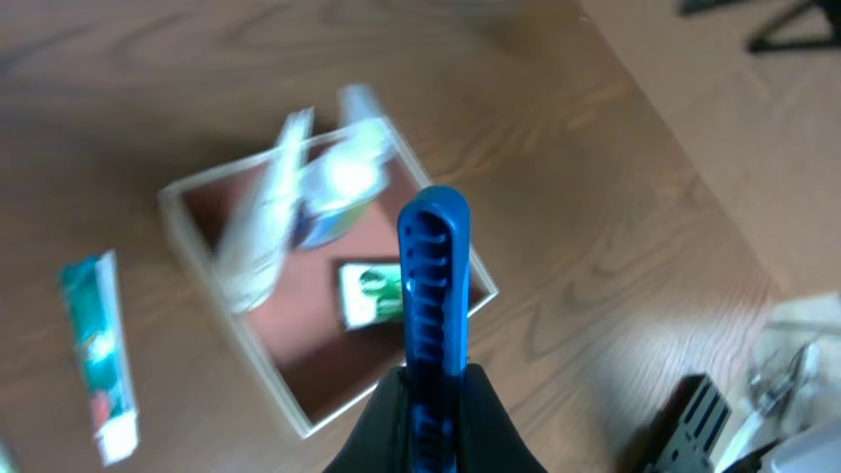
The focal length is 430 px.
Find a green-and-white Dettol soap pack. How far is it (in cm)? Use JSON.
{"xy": [369, 281], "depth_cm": 38.9}
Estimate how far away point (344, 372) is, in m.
0.377
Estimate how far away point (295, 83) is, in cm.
46.9
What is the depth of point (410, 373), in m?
0.085
